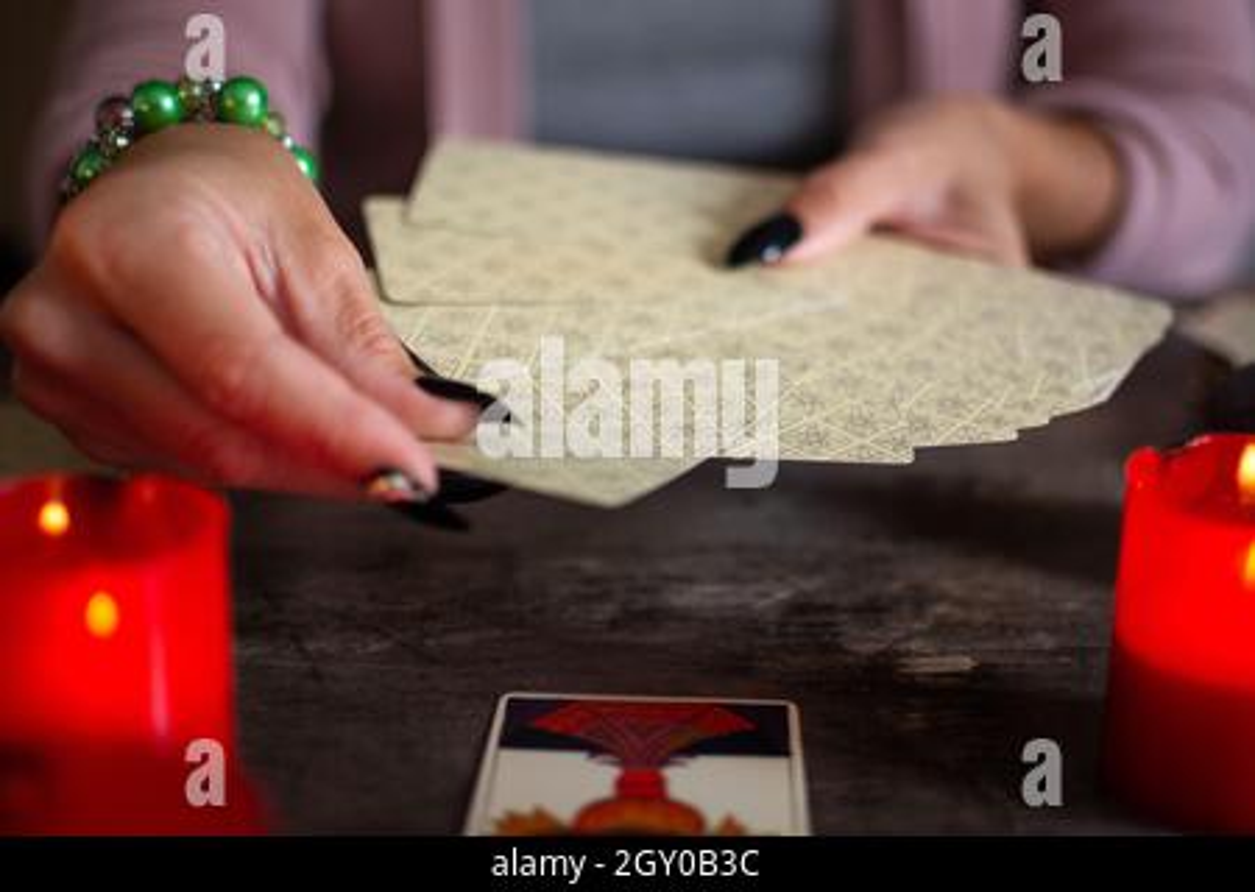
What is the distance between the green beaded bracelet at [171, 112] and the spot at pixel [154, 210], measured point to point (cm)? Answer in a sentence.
The estimated distance from the spot at pixel [154, 210] to the green beaded bracelet at [171, 112] is 6.4 centimetres.
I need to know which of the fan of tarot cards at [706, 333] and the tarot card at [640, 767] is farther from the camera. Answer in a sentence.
Ranking the fan of tarot cards at [706, 333] and the tarot card at [640, 767] by depth, the farther comes out as the fan of tarot cards.
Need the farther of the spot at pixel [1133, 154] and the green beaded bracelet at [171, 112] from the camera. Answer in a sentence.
Between the spot at pixel [1133, 154] and the green beaded bracelet at [171, 112], the greater distance from the camera belongs to the spot at pixel [1133, 154].
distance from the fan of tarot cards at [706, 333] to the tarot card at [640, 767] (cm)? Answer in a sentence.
The straight-line distance between the fan of tarot cards at [706, 333] and the tarot card at [640, 767] is 15.0 centimetres.
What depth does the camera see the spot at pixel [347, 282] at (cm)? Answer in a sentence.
The depth at the spot at pixel [347, 282] is 56.7 centimetres.
